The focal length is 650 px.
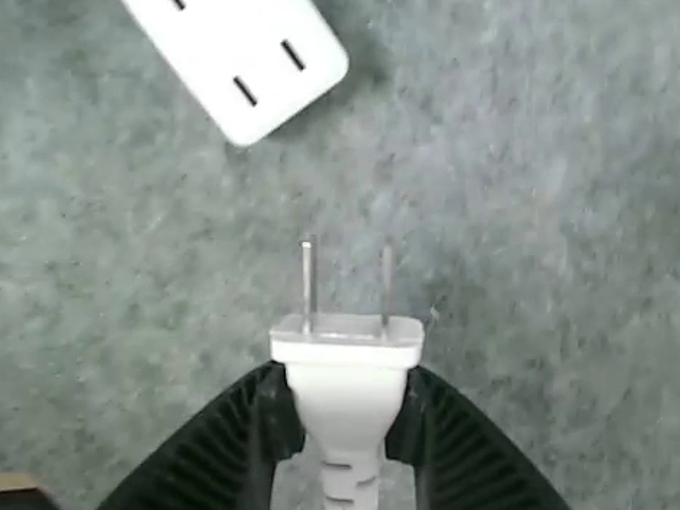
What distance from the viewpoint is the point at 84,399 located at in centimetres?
16.9

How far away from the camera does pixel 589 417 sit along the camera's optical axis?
17.6cm

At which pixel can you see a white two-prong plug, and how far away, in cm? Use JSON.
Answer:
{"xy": [344, 349], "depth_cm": 11.2}

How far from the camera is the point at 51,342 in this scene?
165mm

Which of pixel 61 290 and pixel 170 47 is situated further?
pixel 61 290

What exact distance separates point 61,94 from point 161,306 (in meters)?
0.05

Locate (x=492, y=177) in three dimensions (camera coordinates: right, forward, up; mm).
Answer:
(37, 155, 19)

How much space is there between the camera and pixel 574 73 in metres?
0.15

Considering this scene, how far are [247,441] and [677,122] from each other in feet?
0.40

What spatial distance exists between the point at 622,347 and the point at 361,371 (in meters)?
0.09

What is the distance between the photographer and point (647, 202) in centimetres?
15.8

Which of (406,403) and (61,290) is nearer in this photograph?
(406,403)

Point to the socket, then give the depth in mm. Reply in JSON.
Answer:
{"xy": [216, 25], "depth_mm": 126}

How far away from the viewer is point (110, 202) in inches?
6.10

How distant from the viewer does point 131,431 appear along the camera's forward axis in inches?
6.77

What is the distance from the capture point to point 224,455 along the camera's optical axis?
10.0 centimetres

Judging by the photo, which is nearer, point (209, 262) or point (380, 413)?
point (380, 413)

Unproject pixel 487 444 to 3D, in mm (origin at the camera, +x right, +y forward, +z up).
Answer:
(23, 101, -30)
